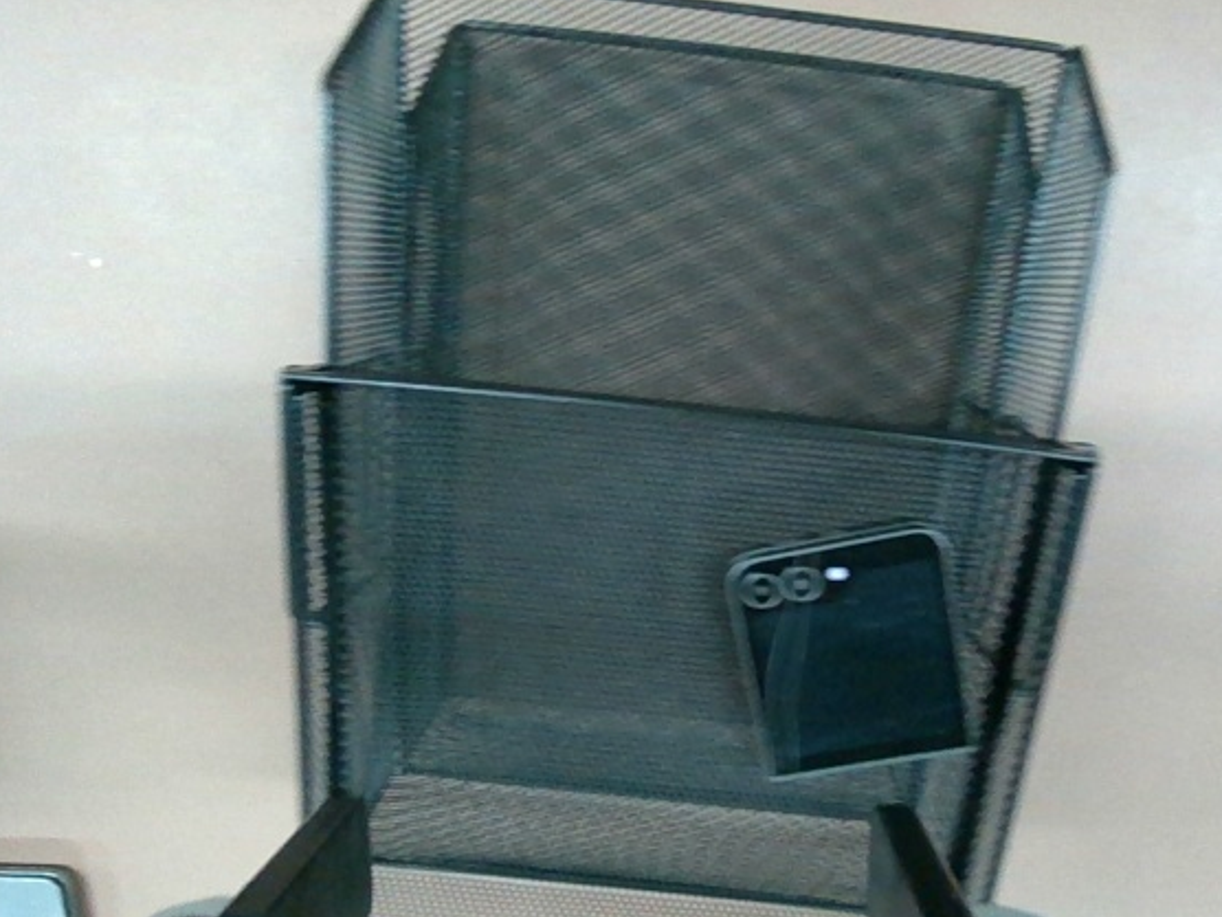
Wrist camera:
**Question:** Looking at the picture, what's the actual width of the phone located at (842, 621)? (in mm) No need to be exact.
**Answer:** about 70 mm

